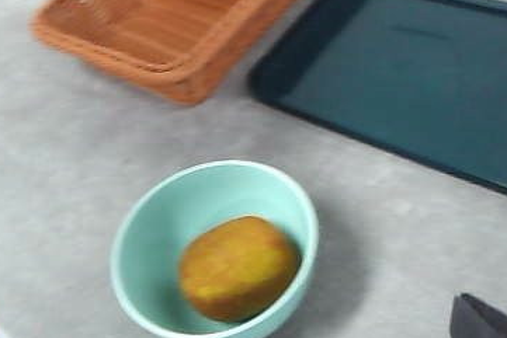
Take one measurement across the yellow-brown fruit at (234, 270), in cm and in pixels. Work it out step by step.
Physical span: about 6.8 cm
Opposite edges: (190, 303), (284, 233)
Span in pixels = sqrt((284 - 190)^2 + (303 - 233)^2) = 117 px
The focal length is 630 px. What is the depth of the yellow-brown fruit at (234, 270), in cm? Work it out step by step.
Distance = focal length * physical span / span in pixels = 630 * 6.8 / 117 = 36.6 cm
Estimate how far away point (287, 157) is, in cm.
46.0
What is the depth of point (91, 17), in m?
0.586
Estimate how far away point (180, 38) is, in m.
0.566
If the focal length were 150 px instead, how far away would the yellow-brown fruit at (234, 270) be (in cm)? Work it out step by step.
Distance = focal length * physical span / span in pixels = 150 * 6.8 / 117 = 8.7 cm
